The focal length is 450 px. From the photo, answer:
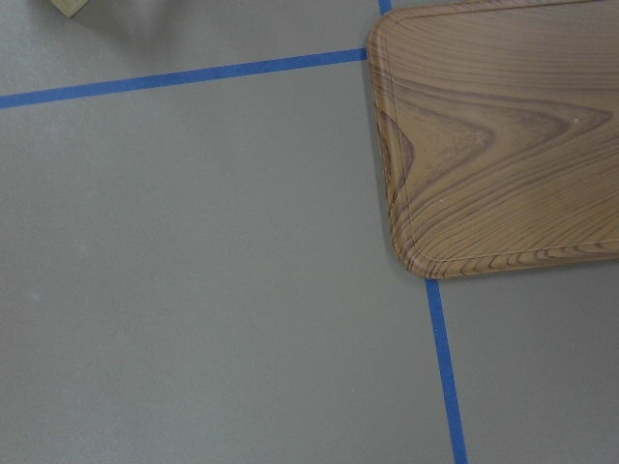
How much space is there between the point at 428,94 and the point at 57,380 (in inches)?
14.15

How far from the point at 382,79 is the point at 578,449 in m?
0.320

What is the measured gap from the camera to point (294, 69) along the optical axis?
0.363m

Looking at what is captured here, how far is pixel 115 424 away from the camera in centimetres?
33.7

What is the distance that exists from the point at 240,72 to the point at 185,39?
0.053m

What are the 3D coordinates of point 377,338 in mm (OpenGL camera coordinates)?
(52, -80, -344)

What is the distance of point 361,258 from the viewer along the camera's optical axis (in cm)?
35.0

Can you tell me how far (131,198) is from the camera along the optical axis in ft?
1.156

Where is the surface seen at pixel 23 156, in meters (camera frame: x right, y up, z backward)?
(-0.226, 0.062, -0.354)

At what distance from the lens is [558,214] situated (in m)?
0.344

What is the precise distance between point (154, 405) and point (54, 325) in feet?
0.322

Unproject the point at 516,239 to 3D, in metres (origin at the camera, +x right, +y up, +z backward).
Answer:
(0.157, -0.003, -0.342)

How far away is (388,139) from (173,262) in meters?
0.191

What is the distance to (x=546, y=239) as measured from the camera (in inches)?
13.49

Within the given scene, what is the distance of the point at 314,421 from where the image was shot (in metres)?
0.339

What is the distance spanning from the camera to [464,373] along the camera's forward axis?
1.126ft

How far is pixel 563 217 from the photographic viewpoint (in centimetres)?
34.4

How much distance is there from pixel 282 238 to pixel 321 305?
60mm

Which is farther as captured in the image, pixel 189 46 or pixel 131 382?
pixel 189 46
